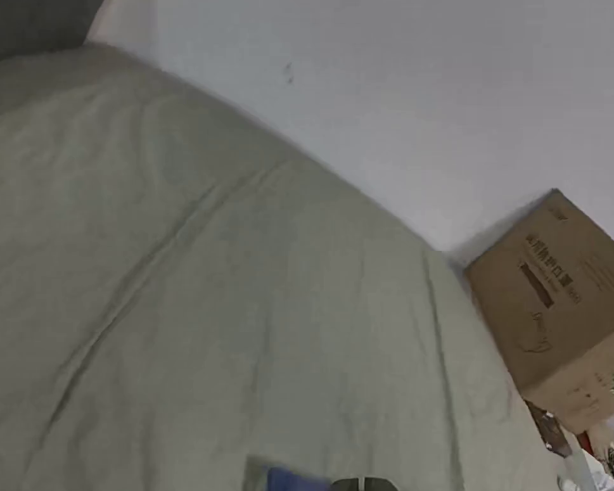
camera depth of the point at <524, 312> ... 38 inches
closer one (the point at <353, 431>, the point at <389, 253>) ... the point at <353, 431>
farther-by the point at <447, 85> vs the point at <260, 182> ... 10 inches
the point at <511, 270> observed depth ... 44 inches
